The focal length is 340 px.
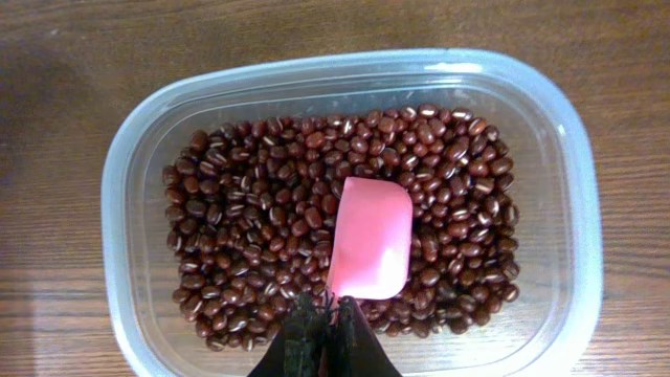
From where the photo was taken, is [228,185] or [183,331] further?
[183,331]

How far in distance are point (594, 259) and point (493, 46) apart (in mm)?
123

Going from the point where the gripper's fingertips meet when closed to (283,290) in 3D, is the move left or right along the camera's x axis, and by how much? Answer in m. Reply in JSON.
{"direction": "left", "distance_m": 0.020}

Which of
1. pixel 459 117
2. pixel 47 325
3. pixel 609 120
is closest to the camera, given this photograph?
pixel 459 117

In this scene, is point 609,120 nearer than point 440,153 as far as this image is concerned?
No

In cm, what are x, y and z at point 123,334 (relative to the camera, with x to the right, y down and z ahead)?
(-7.0, 4.9, 11.3)

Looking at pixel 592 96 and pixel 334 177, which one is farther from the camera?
pixel 592 96

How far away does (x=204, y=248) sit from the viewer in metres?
0.14

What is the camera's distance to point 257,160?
0.14m

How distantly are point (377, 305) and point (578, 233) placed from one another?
7.3 centimetres

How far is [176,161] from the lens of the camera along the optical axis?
0.13 m

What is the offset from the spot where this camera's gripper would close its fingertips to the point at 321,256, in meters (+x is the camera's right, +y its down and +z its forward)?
(-0.004, -0.008, 0.038)

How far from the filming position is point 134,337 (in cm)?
11.4

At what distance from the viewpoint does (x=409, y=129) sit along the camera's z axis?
135 mm

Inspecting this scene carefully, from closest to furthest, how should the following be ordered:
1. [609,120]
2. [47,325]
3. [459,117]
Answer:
[459,117]
[609,120]
[47,325]

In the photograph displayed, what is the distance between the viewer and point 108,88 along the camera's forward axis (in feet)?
0.64

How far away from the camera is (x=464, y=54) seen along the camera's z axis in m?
0.11

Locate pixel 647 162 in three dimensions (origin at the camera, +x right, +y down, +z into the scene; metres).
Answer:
(0.162, -0.013, 0.172)

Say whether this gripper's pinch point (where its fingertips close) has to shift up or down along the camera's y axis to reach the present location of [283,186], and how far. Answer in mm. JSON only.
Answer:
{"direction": "up", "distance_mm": 35}

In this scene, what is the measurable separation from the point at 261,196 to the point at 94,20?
0.531 feet

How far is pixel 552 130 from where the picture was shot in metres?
0.11

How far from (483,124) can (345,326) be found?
9.6 cm

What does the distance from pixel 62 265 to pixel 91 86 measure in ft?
0.35

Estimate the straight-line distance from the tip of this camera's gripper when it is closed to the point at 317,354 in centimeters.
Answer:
3.1

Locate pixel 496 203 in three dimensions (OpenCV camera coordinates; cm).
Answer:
(6.4, 0.6, 13.2)

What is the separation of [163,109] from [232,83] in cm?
2.6

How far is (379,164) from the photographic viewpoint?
0.444ft
